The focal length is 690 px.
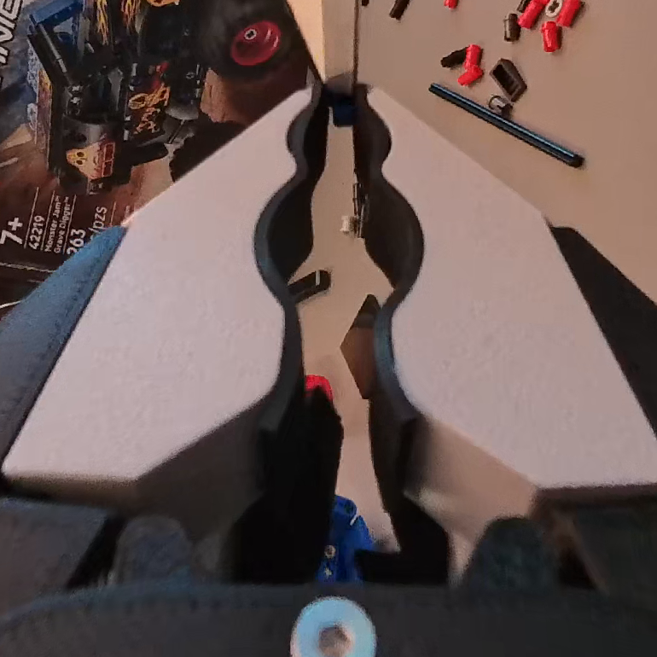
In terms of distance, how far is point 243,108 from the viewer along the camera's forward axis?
381mm

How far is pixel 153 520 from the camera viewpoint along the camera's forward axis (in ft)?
0.217

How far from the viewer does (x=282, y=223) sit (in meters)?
0.100

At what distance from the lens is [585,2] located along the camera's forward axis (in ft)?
0.700

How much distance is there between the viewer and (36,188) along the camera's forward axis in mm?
332

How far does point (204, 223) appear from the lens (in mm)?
95

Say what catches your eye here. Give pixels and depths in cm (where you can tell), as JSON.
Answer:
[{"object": "small blue pin", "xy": [343, 108]}, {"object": "black axle", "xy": [503, 125], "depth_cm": 23.8}]

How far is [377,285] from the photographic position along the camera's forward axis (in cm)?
31.2
